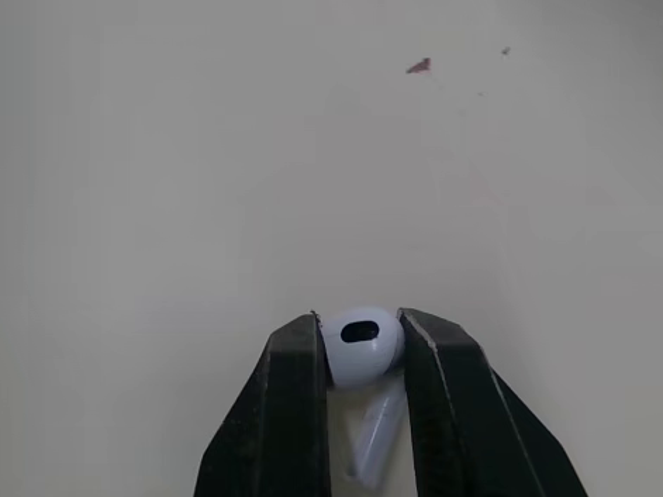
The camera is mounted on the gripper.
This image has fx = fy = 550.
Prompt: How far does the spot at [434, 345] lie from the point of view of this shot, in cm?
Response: The depth is 7.9 cm.

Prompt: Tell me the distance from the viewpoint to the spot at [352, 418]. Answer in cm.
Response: The spot at [352, 418] sits about 9.3 cm away.

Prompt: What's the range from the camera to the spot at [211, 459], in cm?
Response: I'd say 6.5 cm.

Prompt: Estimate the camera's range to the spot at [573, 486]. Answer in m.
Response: Looks like 0.061 m.

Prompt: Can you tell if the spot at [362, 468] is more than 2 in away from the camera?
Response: Yep

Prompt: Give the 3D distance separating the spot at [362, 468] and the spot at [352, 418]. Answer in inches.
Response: About 0.3 in, straight-line.

